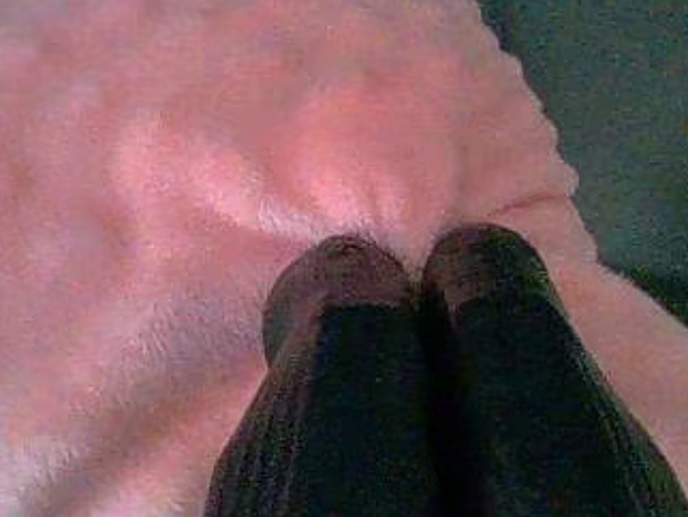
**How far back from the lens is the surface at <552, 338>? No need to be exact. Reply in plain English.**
Along the camera's viewing axis, the surface at <552, 338> is 7 cm out.

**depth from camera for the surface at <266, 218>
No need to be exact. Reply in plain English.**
Looking through the camera, the surface at <266, 218> is about 11 cm away.

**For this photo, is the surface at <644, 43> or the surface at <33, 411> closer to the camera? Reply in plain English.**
For the surface at <644, 43> versus the surface at <33, 411>, closer to the camera is the surface at <33, 411>.

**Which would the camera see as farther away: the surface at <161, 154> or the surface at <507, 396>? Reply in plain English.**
Comparing the surface at <161, 154> with the surface at <507, 396>, the object at greater depth is the surface at <161, 154>.

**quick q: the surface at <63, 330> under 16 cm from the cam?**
yes

